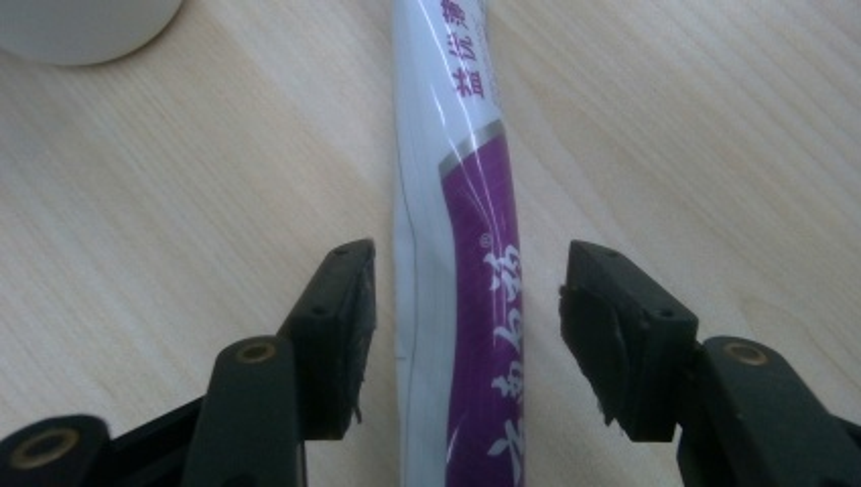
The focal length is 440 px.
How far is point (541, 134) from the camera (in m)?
0.141
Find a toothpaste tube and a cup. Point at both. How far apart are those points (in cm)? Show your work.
Toothpaste tube: at (457, 299), depth ≈ 10.4 cm
Cup: at (68, 33), depth ≈ 11.9 cm
Offset across the image ≈ 12.6 cm
Depth offset = 11.9 - 10.4 = 1.5 cm
Total distance = √(offset across the image² + depth offset²) = √(12.6² + 1.5²) = 12.7 cm
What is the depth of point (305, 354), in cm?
7.0
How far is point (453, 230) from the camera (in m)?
0.107
